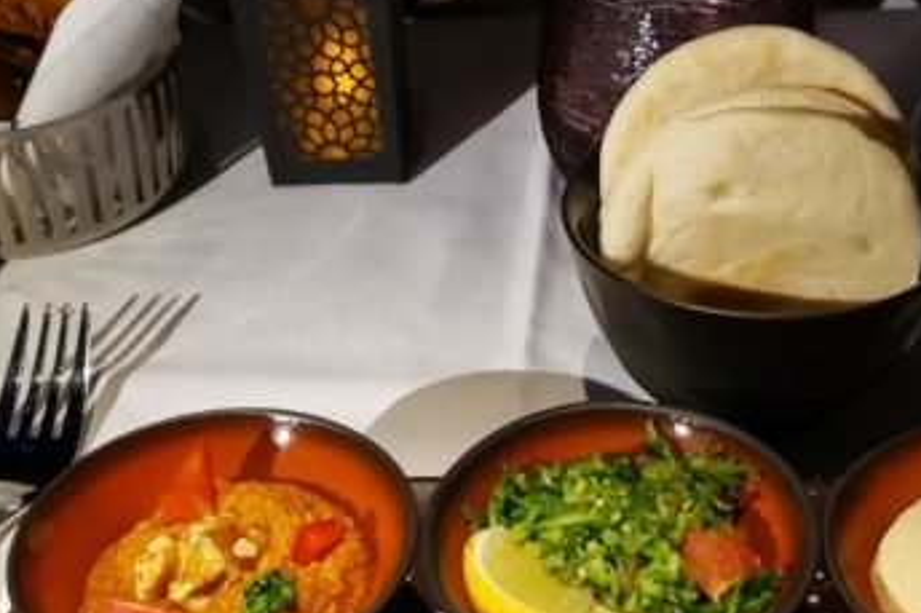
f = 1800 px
Input: Distance, the dark bowl with bread at column 759, row 228 to the bread basket at column 22, row 175 (metres)? No need to be exact. Reply in plain English.
Output: 0.23 m
Input: Judging by depth only, is the dark bowl with bread at column 759, row 228 nearer to the viewer than point column 475, row 236? True or false?
Output: true
Input: How far is the bread basket at column 22, row 175 from me, looking through this camera (metres)? No need to be exact. Reply in plain English.
Output: Somewhere near 0.53 m.
Input: Could you estimate how far point column 194, row 180 is from the camera (metres)? No need to be exact. Reply in plain English.
Output: About 0.59 m from the camera.
